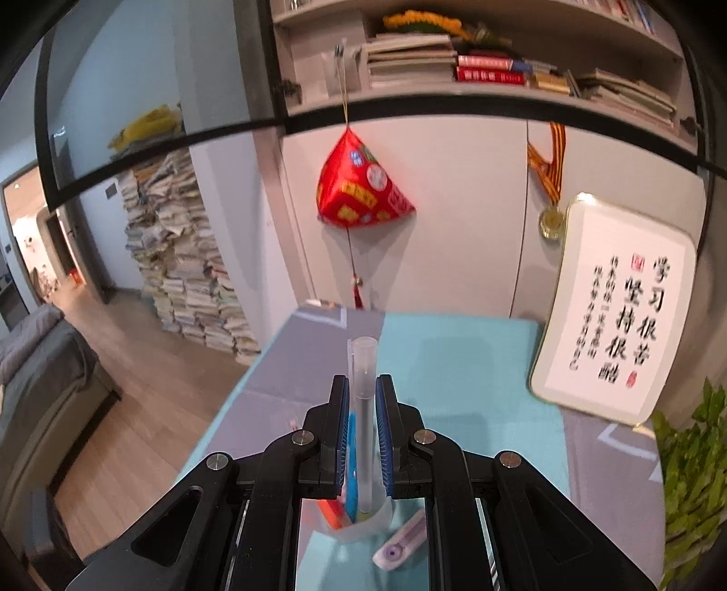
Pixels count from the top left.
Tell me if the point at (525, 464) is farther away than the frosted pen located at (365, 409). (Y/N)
N
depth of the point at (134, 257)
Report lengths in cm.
That's 111.2 centimeters.
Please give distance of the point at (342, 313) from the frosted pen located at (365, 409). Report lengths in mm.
Close to 365 millimeters.
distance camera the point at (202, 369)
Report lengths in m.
Roughly 1.154 meters.
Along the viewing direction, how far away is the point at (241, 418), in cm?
32.1 centimeters.
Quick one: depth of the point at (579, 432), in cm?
22.8 centimeters or so.
